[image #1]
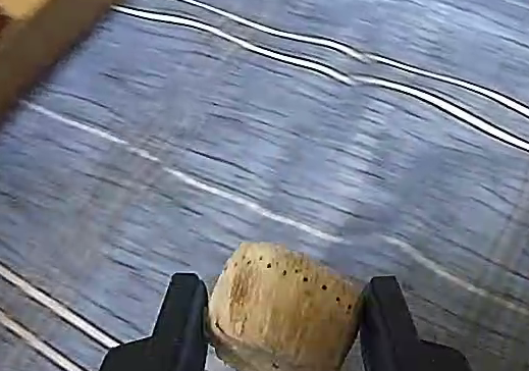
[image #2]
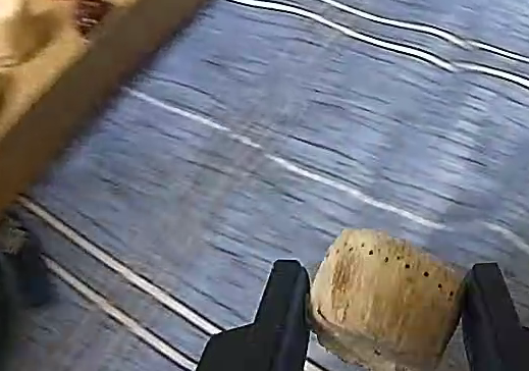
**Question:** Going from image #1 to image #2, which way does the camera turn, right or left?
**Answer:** left

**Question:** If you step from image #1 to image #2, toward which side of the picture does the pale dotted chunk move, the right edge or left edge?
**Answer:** right edge

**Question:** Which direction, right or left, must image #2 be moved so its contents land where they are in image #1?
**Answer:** left

